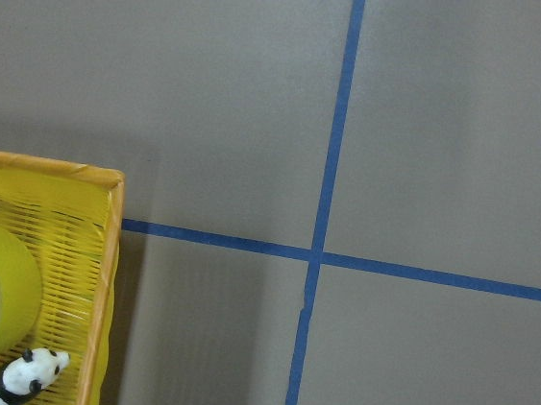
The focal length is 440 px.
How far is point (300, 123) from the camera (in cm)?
37.8
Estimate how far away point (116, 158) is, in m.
0.39
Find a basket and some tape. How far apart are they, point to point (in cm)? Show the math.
Basket: pixel (61, 206), depth: about 36.8 cm
Tape: pixel (10, 275), depth: about 34.6 cm
Offset across the image: about 6.2 cm
Depth offset = 36.8 - 34.6 = 2.2 cm
Straight-line distance = sqrt(offset across the image^2 + depth offset^2) = sqrt(6.2^2 + 2.2^2) = 6.6 cm
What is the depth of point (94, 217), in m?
0.37
